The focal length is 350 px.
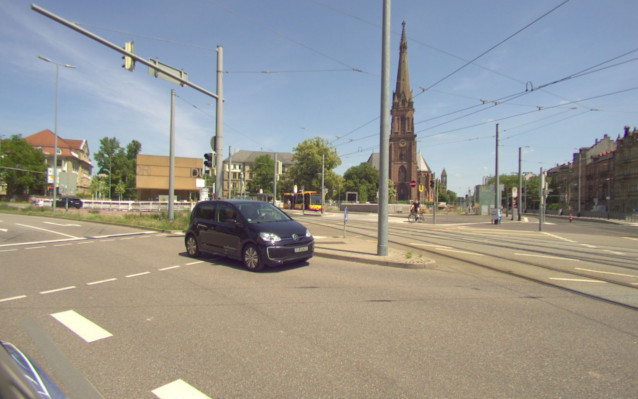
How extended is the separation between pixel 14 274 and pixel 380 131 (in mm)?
8268

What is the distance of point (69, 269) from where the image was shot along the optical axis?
7277 millimetres

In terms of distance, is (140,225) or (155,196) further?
(155,196)

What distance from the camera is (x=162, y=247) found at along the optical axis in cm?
1046

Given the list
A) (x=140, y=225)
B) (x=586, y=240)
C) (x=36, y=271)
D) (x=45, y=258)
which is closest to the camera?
(x=36, y=271)

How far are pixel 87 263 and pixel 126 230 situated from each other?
8301mm

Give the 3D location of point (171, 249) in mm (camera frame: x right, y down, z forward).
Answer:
(-4317, 1415, 10007)

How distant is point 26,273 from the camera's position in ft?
22.2

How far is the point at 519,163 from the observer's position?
3586 cm

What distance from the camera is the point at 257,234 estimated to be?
7433 mm

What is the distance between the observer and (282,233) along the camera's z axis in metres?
7.69

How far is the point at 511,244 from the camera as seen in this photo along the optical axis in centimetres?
1261

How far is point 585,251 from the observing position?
35.2 ft

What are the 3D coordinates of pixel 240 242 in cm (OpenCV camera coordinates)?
(-170, 90, 742)

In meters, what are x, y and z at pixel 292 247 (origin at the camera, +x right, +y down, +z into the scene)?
(-0.59, 1.05, 7.77)

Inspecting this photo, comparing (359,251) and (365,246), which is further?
(365,246)

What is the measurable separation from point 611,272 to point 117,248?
1225 centimetres

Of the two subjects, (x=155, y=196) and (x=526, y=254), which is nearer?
(x=526, y=254)

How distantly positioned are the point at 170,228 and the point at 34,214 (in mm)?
19766

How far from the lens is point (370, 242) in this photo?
11.3 metres

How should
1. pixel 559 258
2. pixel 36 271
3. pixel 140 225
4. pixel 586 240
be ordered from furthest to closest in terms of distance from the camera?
pixel 140 225, pixel 586 240, pixel 559 258, pixel 36 271

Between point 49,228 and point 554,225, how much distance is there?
105ft

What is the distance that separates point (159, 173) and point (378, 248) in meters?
47.4
